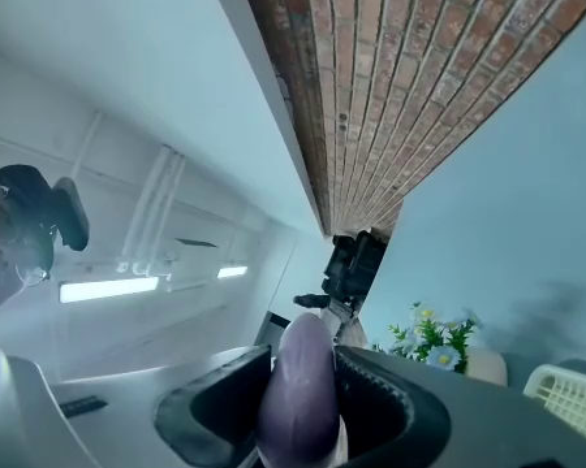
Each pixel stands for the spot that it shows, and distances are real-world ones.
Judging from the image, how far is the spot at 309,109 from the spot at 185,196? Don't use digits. Two hundred twenty-eight centimetres
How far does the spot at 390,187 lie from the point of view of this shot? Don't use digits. One hundred twelve centimetres
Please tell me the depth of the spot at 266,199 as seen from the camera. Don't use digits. Two hundred fifty-four centimetres
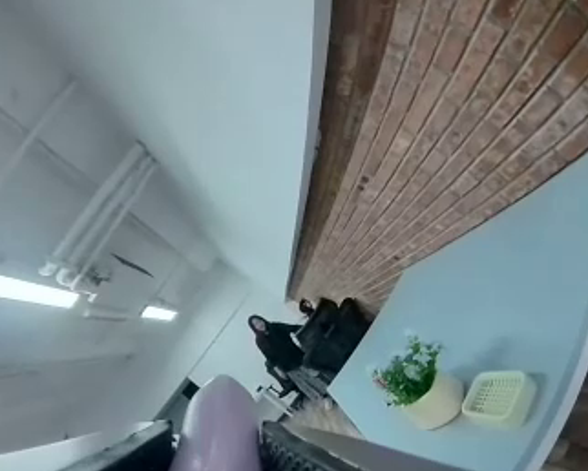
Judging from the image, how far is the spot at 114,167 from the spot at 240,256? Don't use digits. Two hundred three centimetres
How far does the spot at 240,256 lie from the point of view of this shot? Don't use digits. Three hundred sixty-nine centimetres
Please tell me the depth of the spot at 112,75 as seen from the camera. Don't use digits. One hundred eighteen centimetres
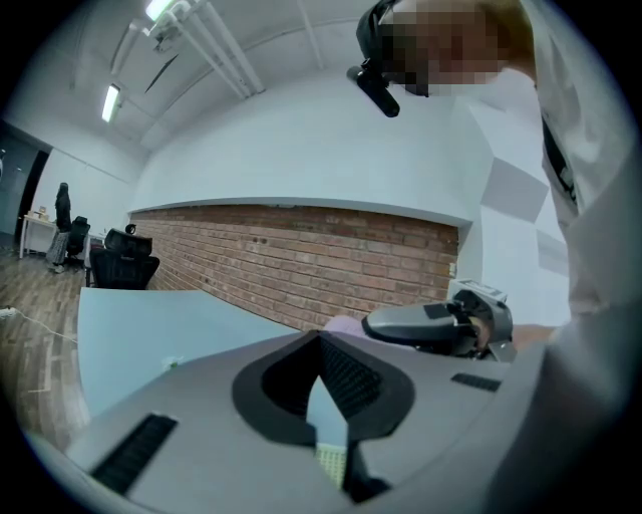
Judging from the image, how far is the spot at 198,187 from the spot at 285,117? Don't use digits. Eighty-six centimetres
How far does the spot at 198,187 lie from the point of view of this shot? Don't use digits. Ninety-six centimetres
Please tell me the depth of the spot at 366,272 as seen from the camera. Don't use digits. Seventy-one centimetres
